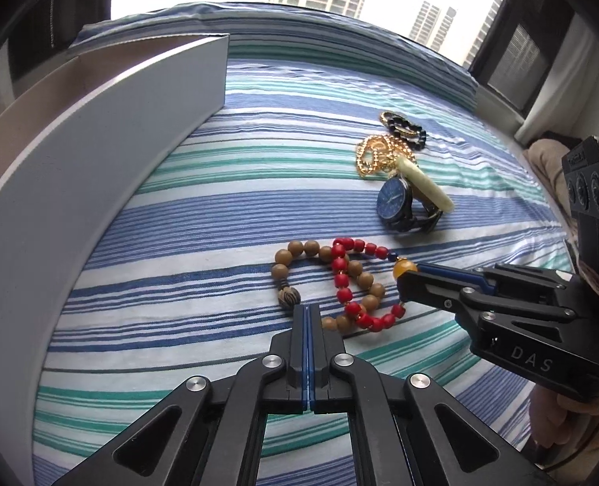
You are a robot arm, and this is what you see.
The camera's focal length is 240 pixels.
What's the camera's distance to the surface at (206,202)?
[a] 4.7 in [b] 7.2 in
[b]
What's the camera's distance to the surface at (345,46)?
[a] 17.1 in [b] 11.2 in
[a]
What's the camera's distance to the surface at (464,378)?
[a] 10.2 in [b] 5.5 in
[b]
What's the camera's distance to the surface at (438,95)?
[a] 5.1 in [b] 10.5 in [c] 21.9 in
[c]
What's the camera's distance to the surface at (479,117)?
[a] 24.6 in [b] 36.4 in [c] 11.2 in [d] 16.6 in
[a]
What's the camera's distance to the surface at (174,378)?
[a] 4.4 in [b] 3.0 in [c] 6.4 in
[a]
